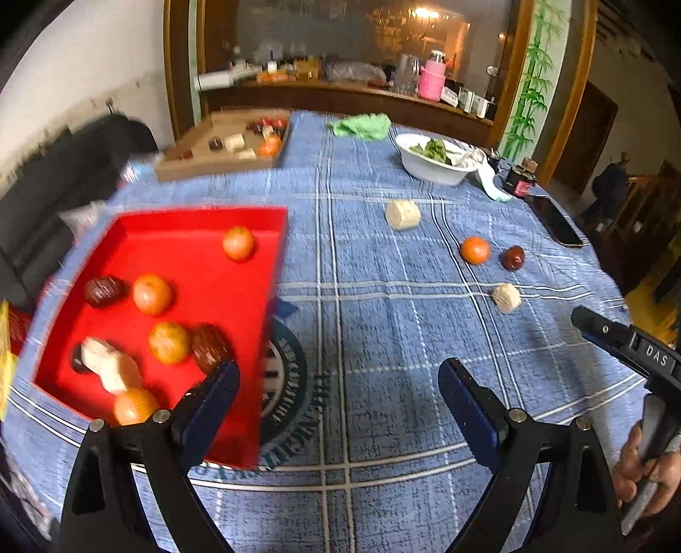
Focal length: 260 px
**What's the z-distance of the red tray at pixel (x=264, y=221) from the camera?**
26.9 centimeters

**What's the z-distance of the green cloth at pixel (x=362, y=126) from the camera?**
51.6 centimeters

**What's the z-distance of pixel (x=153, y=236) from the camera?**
26.2 centimeters

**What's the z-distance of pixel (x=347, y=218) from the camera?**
31.1 centimeters

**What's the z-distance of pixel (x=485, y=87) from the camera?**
66.3 centimeters

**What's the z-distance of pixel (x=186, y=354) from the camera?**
16.8 centimeters

